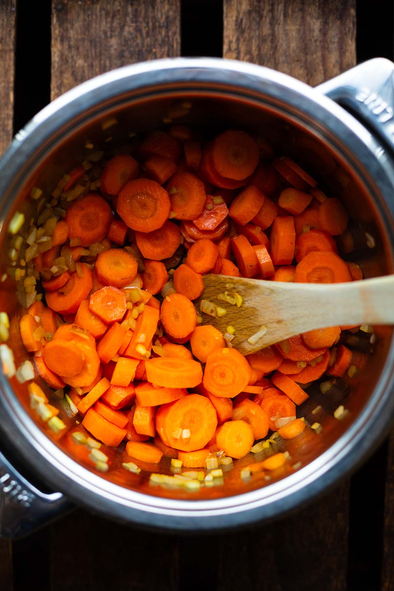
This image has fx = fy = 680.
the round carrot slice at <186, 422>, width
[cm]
3.0 cm
